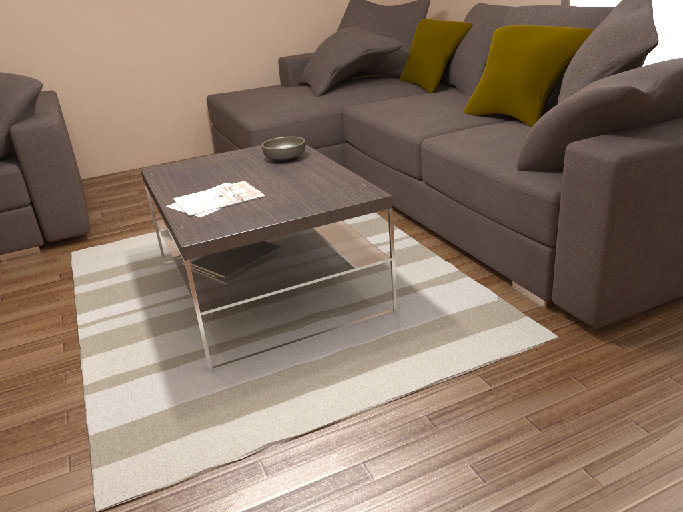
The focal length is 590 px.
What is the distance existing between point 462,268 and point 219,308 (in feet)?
4.22

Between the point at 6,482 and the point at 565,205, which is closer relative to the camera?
the point at 6,482

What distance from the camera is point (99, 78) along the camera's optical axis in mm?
4631

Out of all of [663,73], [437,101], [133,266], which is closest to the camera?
[663,73]

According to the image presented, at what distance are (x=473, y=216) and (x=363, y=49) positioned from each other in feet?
6.12

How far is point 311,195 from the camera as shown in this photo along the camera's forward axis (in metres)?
2.48

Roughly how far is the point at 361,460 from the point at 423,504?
25cm

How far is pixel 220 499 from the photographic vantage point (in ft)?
5.88

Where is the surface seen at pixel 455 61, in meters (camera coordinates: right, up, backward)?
(0.79, 1.36, -4.13)

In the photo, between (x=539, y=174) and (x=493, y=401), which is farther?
(x=539, y=174)

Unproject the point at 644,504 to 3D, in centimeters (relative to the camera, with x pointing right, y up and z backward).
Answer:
(85, -70, -166)

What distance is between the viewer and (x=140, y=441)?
2035 mm

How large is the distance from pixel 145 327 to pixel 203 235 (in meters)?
0.75

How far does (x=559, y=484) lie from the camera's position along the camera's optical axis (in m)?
1.74

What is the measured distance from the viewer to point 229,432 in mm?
2044

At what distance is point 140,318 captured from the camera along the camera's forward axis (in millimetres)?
2771

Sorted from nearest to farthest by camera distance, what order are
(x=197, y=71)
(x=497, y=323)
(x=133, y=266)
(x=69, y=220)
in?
(x=497, y=323) < (x=133, y=266) < (x=69, y=220) < (x=197, y=71)

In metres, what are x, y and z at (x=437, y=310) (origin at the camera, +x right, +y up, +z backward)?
(0.43, -0.24, -2.63)

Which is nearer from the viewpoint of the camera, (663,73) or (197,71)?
(663,73)

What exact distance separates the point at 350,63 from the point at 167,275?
2.02 metres

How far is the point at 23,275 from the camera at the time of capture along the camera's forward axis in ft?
10.9

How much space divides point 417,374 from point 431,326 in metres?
0.33

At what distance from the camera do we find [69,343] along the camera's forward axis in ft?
8.66
